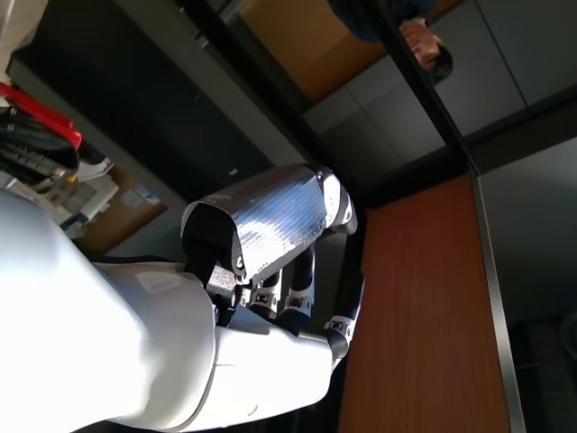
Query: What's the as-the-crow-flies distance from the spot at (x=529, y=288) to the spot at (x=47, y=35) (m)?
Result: My estimate is 3.81 m.
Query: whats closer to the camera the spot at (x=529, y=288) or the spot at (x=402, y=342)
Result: The spot at (x=402, y=342), by the look of it.
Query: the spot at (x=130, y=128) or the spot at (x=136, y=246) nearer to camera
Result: The spot at (x=130, y=128) is the nearer one.
